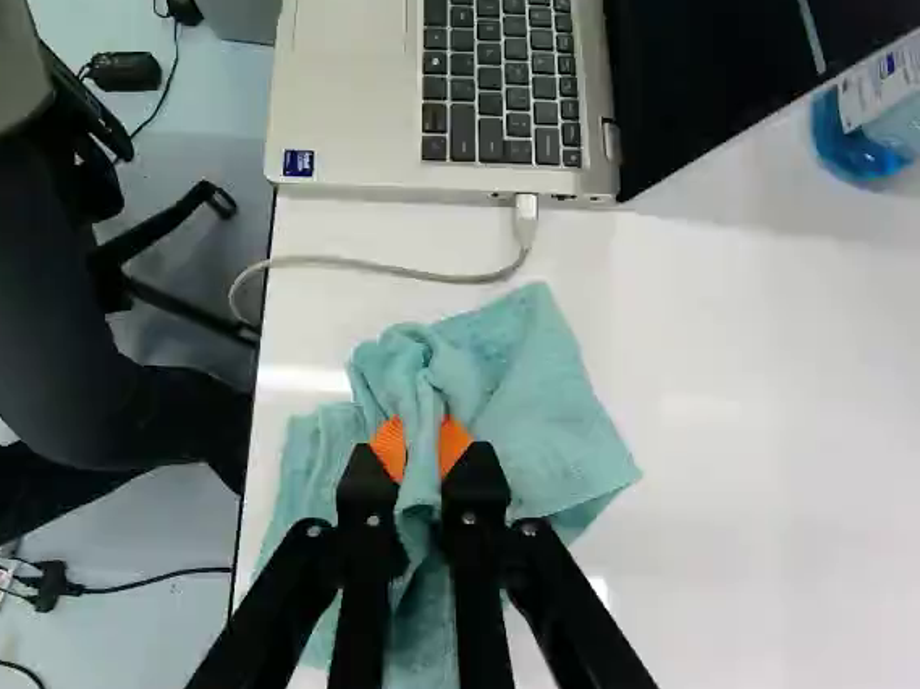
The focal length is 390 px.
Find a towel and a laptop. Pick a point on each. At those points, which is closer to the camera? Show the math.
Towel: pixel (497, 366), depth ≈ 21.2 cm
Laptop: pixel (443, 81), depth ≈ 24.9 cm
Comparison: 21.2 < 24.9
Closer to the camera: towel
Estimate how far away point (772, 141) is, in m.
0.273
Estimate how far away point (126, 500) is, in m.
0.932
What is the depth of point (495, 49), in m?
0.255
